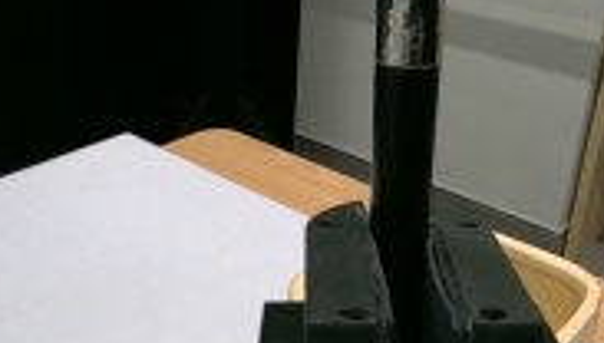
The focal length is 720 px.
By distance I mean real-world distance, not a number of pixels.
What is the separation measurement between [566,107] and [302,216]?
1.065 m

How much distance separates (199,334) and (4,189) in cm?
22.0

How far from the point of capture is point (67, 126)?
53.93 inches

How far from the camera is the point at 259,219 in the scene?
18.69 inches

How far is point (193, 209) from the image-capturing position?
0.486 metres

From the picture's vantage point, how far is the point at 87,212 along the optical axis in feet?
1.570

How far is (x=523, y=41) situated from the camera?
55.47 inches

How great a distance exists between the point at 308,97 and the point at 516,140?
1.836 ft

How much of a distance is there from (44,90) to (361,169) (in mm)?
767

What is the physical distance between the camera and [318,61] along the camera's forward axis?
5.785ft

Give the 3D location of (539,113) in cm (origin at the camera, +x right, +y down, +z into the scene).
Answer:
(47.8, -11.5, 143.3)

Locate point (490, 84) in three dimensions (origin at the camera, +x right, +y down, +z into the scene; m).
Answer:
(0.390, -0.179, 1.483)

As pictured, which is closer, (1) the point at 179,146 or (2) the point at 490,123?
(1) the point at 179,146

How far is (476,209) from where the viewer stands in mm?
1592

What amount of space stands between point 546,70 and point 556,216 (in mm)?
309

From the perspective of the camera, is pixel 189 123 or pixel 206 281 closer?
pixel 206 281

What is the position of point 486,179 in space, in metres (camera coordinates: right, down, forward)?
(0.408, 0.019, 1.568)

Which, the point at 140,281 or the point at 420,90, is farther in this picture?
the point at 140,281

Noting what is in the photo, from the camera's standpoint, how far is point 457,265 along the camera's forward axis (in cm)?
8.7

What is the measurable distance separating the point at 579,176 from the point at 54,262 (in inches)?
48.31

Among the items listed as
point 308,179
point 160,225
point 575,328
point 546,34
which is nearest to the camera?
point 575,328

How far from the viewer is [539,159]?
1.467 meters

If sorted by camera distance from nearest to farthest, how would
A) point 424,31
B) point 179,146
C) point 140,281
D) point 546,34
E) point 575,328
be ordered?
point 424,31 < point 575,328 < point 140,281 < point 179,146 < point 546,34
